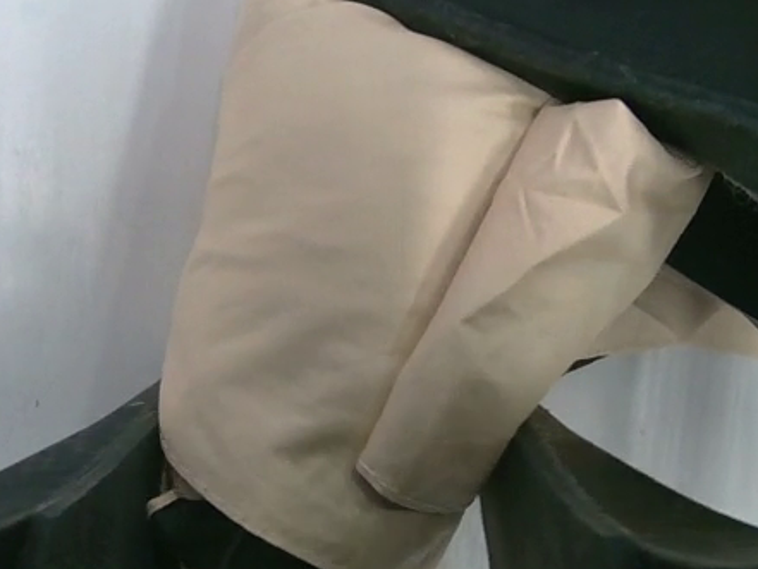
**By how much, and which way, is the tan fabric located at x=447, y=219 off to the side of the gripper? Measure in inches.**
Right: 0.6 inches

**the depth at the tan fabric located at x=447, y=219?
A: 5.7 inches
B: 4.0 inches
C: 2.8 inches
D: 2.0 inches**
B

